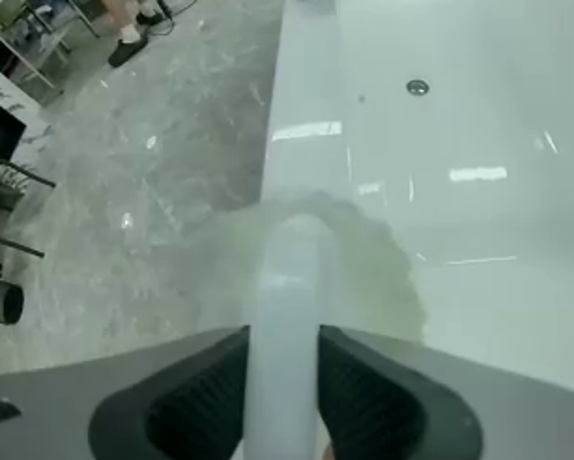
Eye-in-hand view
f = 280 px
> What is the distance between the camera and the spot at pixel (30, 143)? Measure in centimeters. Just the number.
127.7
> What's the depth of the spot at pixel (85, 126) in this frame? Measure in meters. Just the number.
1.296
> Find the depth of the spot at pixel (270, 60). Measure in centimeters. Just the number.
106.8
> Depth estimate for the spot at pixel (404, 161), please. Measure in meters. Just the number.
0.667
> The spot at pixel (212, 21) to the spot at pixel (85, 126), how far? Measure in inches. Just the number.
36.5
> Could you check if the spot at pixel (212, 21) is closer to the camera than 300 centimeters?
yes
